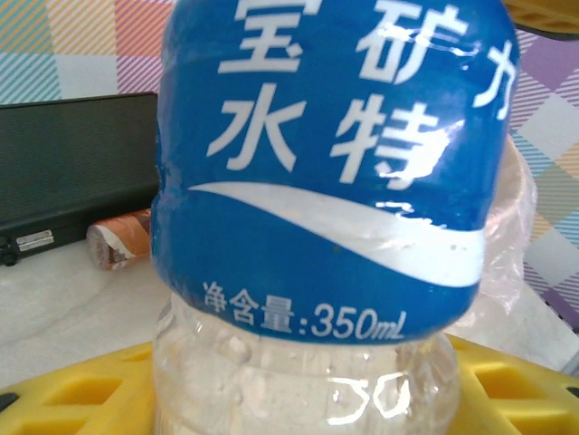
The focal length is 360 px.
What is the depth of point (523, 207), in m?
0.228
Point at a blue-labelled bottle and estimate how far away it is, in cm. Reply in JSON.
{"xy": [332, 130], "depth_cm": 5.5}
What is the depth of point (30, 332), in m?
0.356
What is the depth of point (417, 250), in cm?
5.9
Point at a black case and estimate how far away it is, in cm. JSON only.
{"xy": [77, 158], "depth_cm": 43.0}
